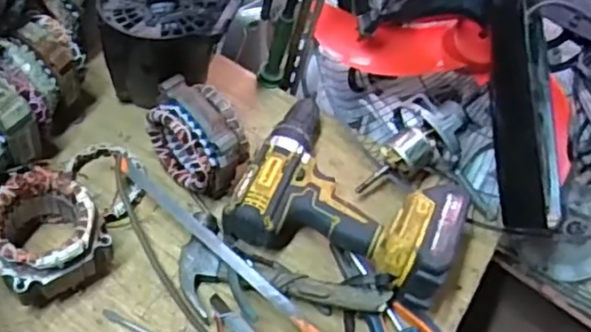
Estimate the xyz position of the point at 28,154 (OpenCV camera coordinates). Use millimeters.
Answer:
(-275, -13, 634)

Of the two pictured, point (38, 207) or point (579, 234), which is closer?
point (38, 207)

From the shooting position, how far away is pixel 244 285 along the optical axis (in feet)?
2.030

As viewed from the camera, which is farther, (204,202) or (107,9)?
(204,202)

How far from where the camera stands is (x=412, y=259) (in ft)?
2.002

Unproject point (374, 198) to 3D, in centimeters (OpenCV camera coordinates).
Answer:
(8.3, 3.6, 73.2)

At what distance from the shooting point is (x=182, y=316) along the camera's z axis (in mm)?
621

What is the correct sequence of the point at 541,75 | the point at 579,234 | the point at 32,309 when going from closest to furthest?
the point at 32,309 < the point at 541,75 < the point at 579,234

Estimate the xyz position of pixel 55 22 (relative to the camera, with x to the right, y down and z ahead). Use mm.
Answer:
(-252, -152, 655)

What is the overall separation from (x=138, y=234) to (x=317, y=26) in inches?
12.47

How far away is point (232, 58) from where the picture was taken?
2.667ft

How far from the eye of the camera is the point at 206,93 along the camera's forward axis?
25.37 inches

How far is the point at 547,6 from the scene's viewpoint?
29.44 inches

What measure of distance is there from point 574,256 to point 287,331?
0.438 metres

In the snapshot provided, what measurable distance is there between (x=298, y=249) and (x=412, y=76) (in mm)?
260

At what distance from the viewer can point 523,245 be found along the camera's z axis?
0.897 metres

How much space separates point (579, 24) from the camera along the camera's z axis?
742 mm

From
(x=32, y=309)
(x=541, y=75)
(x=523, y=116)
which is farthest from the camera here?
(x=541, y=75)

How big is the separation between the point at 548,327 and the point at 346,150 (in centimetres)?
37.9

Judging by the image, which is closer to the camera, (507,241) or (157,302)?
(157,302)

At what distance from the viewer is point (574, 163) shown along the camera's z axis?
0.748 metres

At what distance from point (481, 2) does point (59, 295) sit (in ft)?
1.646

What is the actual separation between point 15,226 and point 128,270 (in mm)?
120
